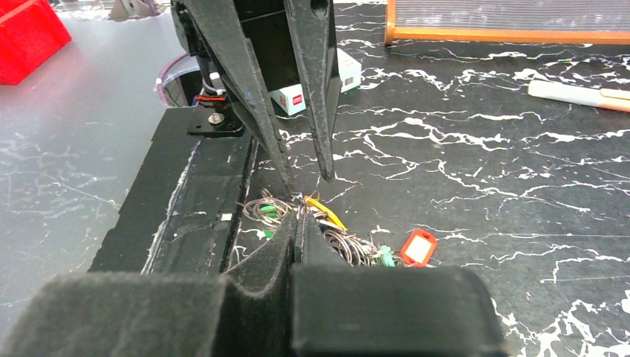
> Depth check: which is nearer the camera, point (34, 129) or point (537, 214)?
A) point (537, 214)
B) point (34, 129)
A
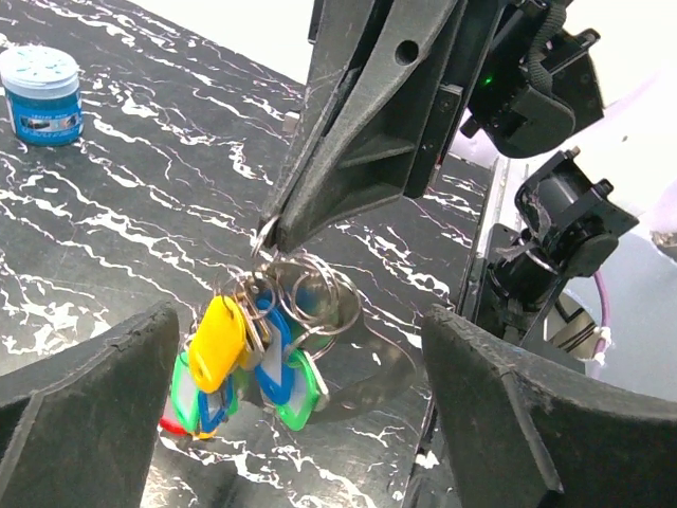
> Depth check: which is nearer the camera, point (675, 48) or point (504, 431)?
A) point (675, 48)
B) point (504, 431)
B
